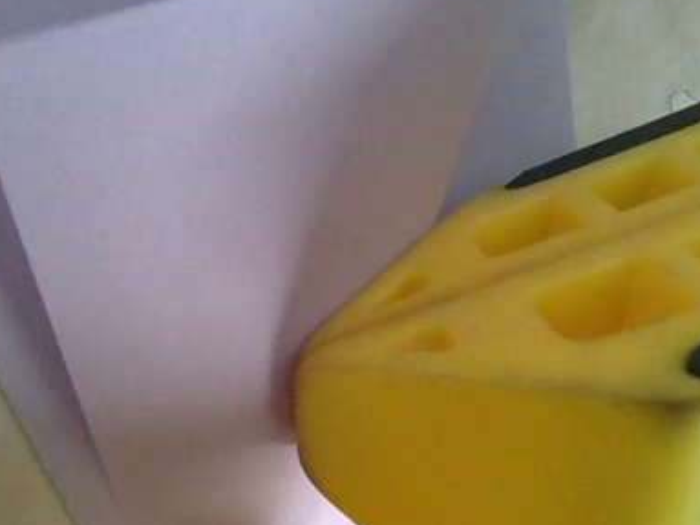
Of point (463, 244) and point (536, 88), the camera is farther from point (536, 88).
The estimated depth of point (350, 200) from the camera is 9.1 cm.
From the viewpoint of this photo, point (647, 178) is 8.3 cm away.
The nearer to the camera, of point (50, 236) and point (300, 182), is point (50, 236).
